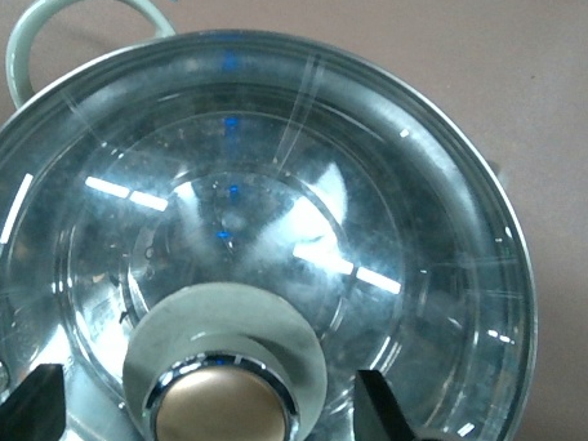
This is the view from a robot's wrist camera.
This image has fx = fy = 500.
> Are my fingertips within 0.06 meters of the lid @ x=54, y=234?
Nope
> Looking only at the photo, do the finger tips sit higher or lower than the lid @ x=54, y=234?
Lower
